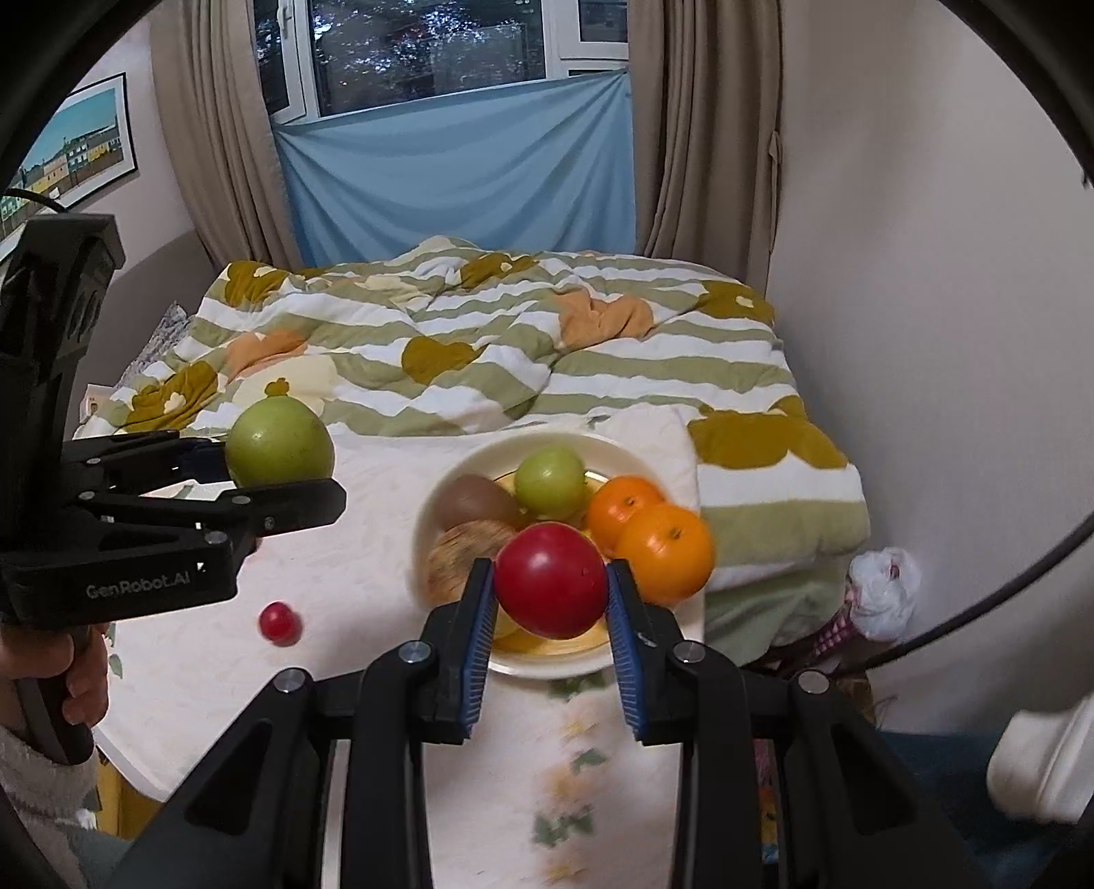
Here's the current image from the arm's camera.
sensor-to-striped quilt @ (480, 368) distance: 26 inches
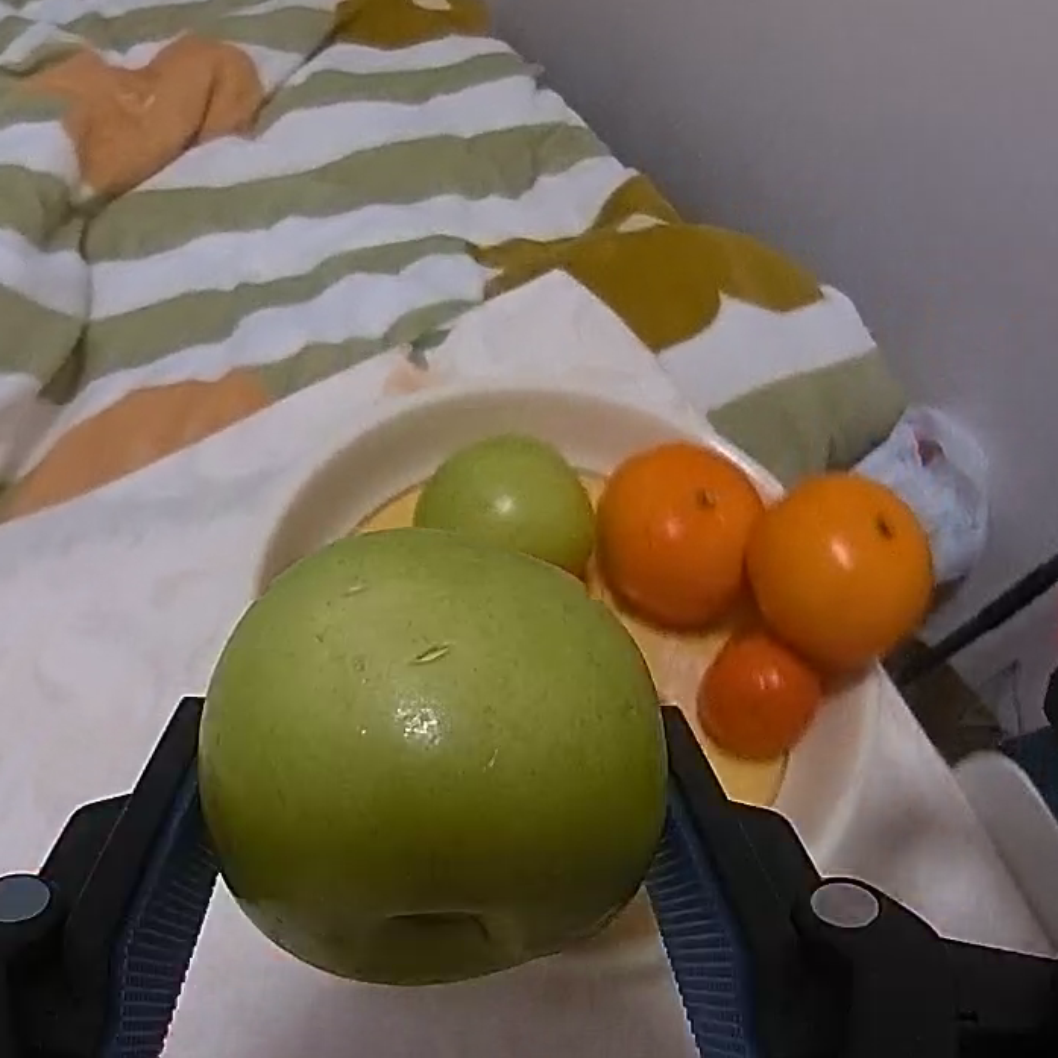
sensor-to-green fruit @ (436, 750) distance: 3 inches
